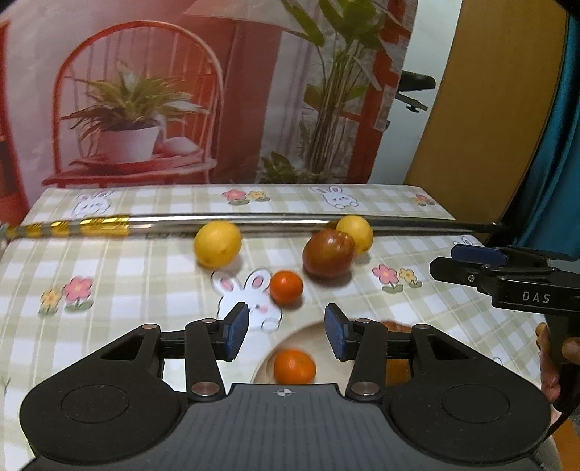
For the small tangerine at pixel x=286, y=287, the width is 3.6 cm.
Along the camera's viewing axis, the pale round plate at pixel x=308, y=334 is 24.8 cm out.
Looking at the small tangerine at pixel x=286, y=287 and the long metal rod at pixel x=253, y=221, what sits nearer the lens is the small tangerine.
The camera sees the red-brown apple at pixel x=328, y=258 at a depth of 31.1 cm.
